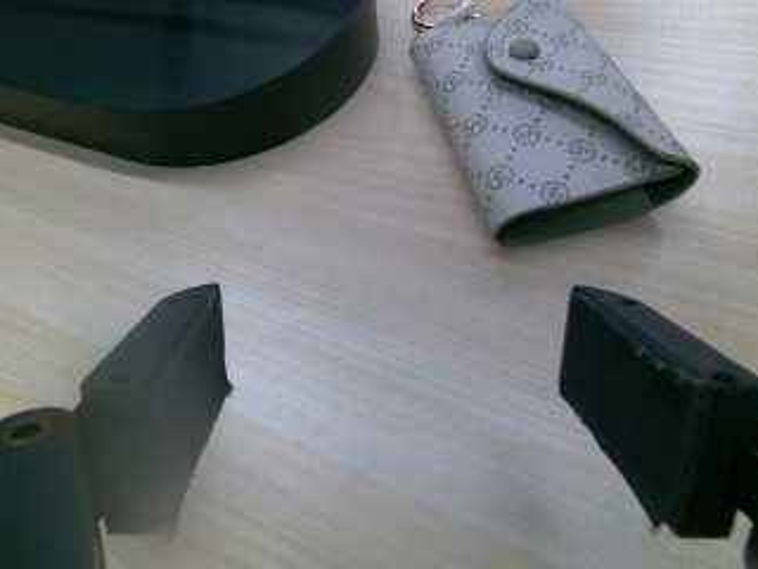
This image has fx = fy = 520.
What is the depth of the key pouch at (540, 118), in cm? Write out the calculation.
Physical size ≈ 5.9 cm
Edge pixels: (461, 155), (627, 80)
Apparent size = sqrt((627 - 461)^2 + (155 - 80)^2) = 182 px
Distance = focal length * physical size / apparent size = 520 * 5.9 / 182 = 16.9 cm
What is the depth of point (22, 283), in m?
0.190
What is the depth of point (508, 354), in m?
0.151
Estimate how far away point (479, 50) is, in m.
0.189
